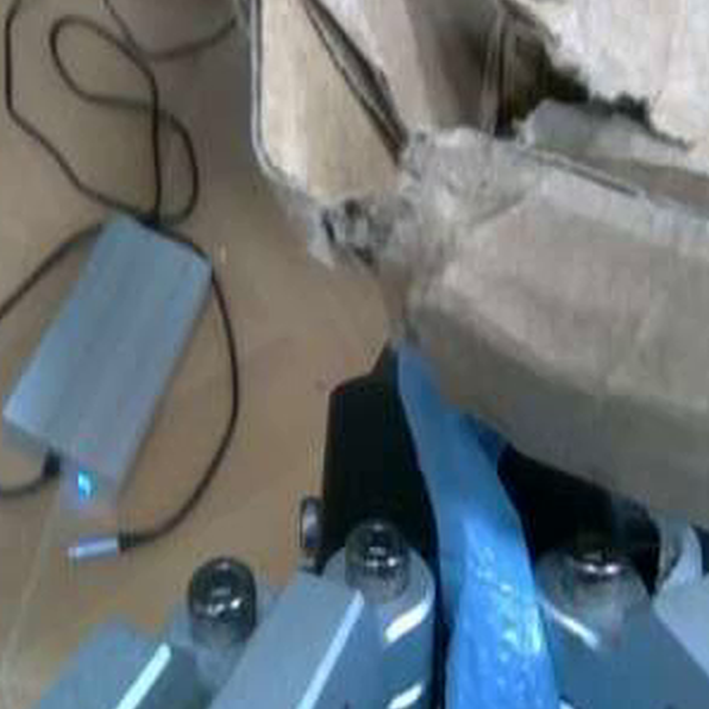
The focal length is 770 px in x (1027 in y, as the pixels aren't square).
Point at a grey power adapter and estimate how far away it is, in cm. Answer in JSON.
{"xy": [105, 360], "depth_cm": 87.5}
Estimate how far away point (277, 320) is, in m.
1.000
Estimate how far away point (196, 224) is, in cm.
102.7
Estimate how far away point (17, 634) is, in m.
0.769
